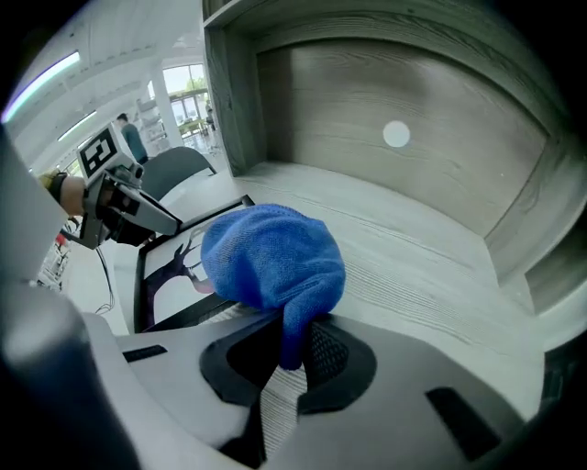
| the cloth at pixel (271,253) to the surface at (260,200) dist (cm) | 16 |
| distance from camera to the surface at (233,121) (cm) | 23 |
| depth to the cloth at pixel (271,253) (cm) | 10 |
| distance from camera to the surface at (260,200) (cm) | 24 |
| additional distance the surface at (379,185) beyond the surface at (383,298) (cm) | 15 |
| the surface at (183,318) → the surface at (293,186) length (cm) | 26 |
